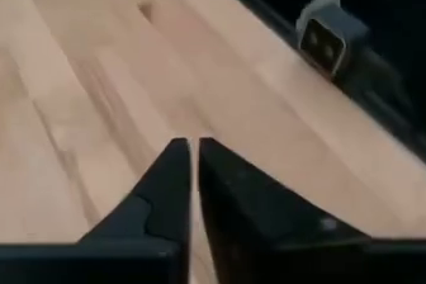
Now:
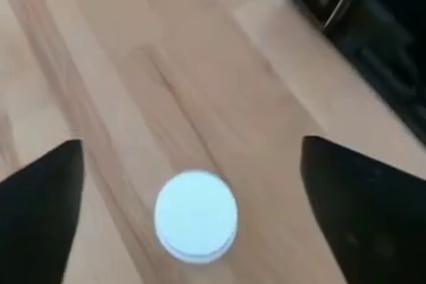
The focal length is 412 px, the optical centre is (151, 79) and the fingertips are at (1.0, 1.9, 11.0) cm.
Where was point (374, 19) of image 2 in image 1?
[371, 64]
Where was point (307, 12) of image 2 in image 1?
[317, 65]
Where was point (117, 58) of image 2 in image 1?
[164, 108]
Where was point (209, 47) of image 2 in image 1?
[240, 96]
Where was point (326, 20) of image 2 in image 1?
[333, 69]
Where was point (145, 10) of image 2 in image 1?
[184, 69]
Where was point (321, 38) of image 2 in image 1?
[331, 86]
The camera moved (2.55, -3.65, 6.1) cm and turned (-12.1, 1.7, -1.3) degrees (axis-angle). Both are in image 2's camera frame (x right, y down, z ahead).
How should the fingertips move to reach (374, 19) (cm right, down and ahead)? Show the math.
Match in image 1: (371, 64)
Lens distortion: small
Corrected for the turn = (371, 64) rotated by (12.1, -1.7, 1.3) degrees = (363, -19)
Disparity in y = -19 - 19 = -38 px
Pixels from centre = -19 - 79 = -98 px
Depth = (focal length * move down - pixels from centre * move ahead) / disparity = (412 * (-3.65) - (-98) * 6.1) / (-38) = (-1503.8 - (-597.8)) / (-38) = -906 / (-38) = 23.8 cm
Right of the camera = (x - centre x) * depth / focal length = (374 - 151) * 23.8 / 412 = 12.9 cm
Down from the camera = (y - centre y) * depth / focal length = (19 - 79) * 23.8 / 412 = -3.5 cm
From the fingertips = (right, down, depth) - fingertips = (12.9, -3.5, 23.8) - (1.0, 1.9, 11.0) = (11.9, -5.4, 12.8) cm
Between the fingers? no
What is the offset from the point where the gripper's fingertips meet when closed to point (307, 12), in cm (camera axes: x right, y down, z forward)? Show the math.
Match in image 1: (317, 65)
Lens distortion: small
Corrected for the turn = (317, 65) rotated by (12.1, -1.7, 1.3) degrees = (309, -20)
Disparity in y = -20 - 12 = -32 px
Pixels from centre = -20 - 79 = -99 px
Depth = (focal length * move down - pixels from centre * move ahead) / disparity = (412 * (-3.65) - (-99) * 6.1) / (-32) = (-1503.8 - (-603.9)) / (-32) = -899.9 / (-32) = 28.1 cm
Right of the camera = (x - centre x) * depth / focal length = (307 - 151) * 28.1 / 412 = 10.6 cm
Down from the camera = (y - centre y) * depth / focal length = (12 - 79) * 28.1 / 412 = -4.6 cm
From the fingertips = (right, down, depth) - fingertips = (10.6, -4.6, 28.1) - (1.0, 1.9, 11.0) = (9.6, -6.5, 17.1) cm
Between the fingers? no
